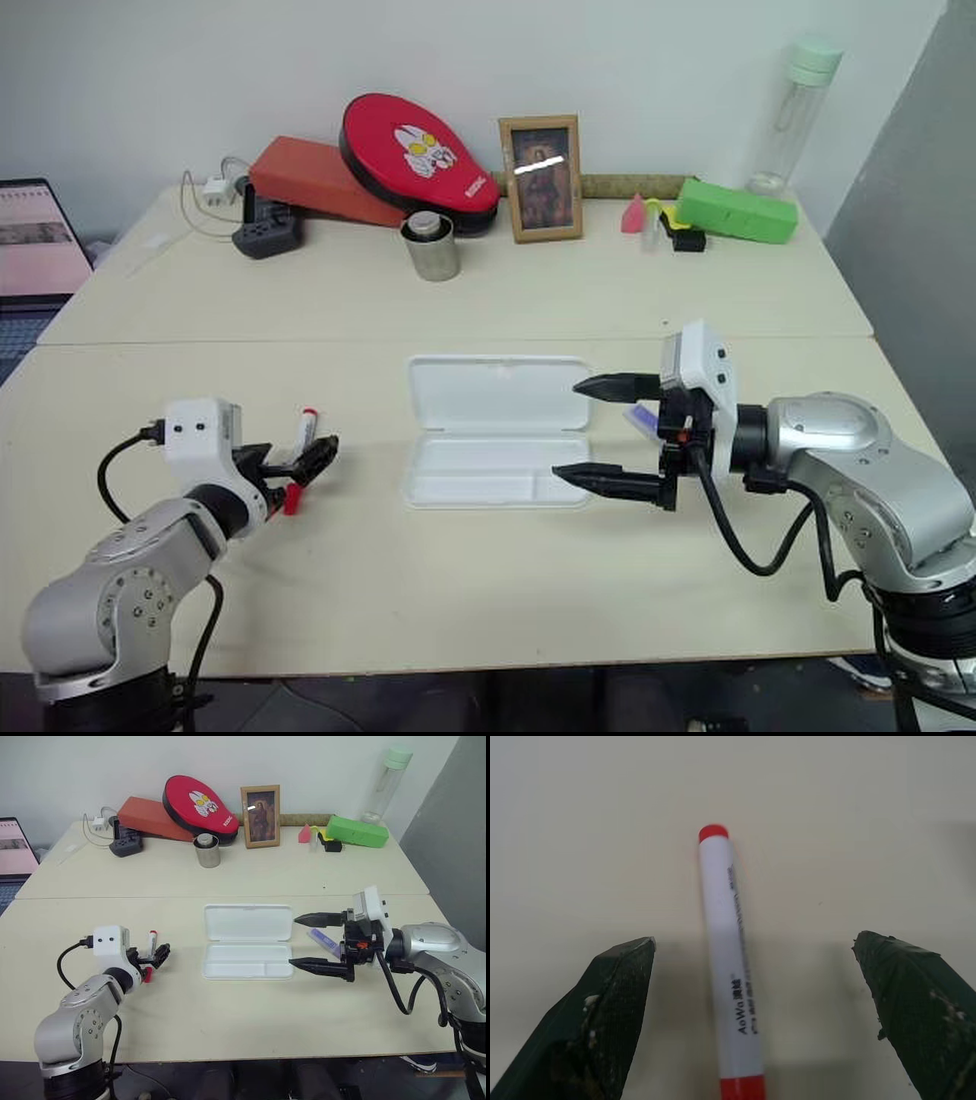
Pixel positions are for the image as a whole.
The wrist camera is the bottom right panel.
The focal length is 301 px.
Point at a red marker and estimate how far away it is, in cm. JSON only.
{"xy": [731, 971], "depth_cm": 10.6}
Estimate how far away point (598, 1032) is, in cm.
6.2
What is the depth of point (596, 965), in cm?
7.4
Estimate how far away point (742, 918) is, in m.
0.127
